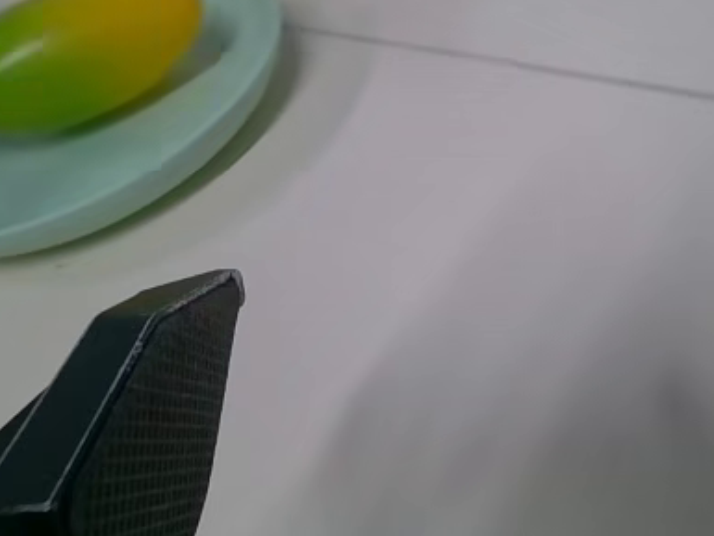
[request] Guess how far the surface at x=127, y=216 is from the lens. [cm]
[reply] 27.4
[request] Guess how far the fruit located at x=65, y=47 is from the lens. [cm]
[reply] 27.5
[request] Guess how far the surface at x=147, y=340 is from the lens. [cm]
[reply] 7.4
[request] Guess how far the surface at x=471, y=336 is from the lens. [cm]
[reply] 19.5
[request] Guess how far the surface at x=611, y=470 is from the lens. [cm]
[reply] 15.8
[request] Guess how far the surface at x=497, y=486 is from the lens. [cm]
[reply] 16.5
